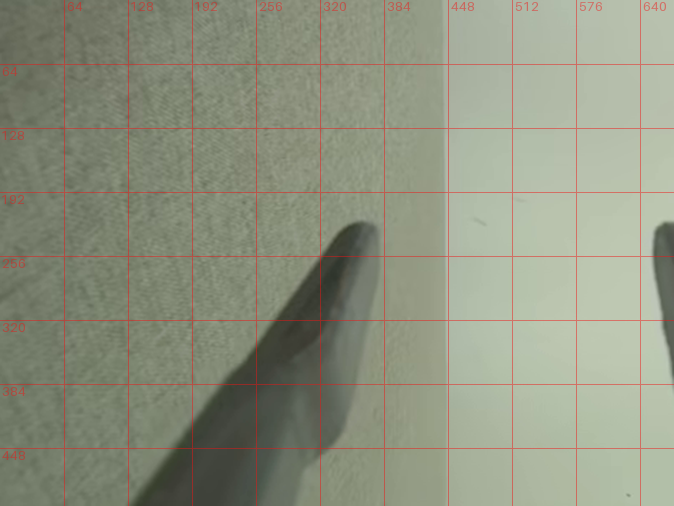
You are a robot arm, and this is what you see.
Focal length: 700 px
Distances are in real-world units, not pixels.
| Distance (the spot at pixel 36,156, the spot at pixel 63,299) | 28 mm |
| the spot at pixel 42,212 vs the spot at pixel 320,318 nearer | the spot at pixel 320,318 |
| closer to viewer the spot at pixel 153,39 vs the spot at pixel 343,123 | the spot at pixel 153,39 |
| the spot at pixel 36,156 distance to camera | 129 mm |
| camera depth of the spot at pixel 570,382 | 754 mm |
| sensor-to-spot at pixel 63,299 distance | 142 mm |
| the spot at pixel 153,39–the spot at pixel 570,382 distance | 700 mm |
